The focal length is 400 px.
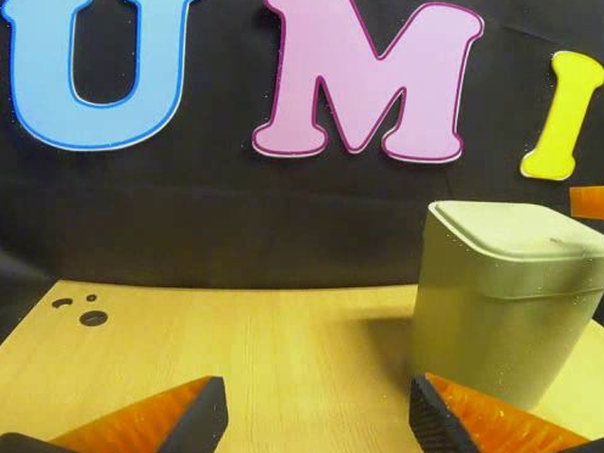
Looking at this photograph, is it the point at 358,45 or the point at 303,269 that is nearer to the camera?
the point at 358,45

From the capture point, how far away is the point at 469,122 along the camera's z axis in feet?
1.937

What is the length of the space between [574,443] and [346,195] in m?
0.579

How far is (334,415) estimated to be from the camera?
17.94 inches

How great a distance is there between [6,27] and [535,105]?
0.904 metres

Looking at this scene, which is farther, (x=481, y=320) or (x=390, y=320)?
(x=390, y=320)

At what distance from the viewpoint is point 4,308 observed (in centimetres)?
63.3

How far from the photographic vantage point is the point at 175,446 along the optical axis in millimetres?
93

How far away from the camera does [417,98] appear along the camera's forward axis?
22.06 inches

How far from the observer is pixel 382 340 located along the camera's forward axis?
0.624 metres

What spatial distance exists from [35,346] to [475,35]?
92.8cm

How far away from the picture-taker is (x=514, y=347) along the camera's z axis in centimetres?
36.6

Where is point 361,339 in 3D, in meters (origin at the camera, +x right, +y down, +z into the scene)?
(0.099, 0.217, 0.629)

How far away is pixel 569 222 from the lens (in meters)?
0.420

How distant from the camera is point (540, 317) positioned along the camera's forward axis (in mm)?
349

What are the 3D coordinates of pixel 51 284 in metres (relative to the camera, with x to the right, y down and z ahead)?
(-0.528, 0.146, 0.694)

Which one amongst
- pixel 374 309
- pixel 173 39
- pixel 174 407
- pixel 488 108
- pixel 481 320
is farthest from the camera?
pixel 374 309

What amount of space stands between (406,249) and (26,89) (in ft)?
2.370

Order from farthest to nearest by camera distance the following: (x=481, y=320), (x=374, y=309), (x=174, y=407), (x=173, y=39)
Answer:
(x=374, y=309)
(x=173, y=39)
(x=481, y=320)
(x=174, y=407)

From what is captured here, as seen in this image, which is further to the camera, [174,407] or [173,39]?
[173,39]

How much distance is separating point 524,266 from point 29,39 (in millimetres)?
700

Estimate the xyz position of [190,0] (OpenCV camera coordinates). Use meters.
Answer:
(-0.155, -0.347, 0.432)

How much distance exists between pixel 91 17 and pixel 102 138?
0.204m
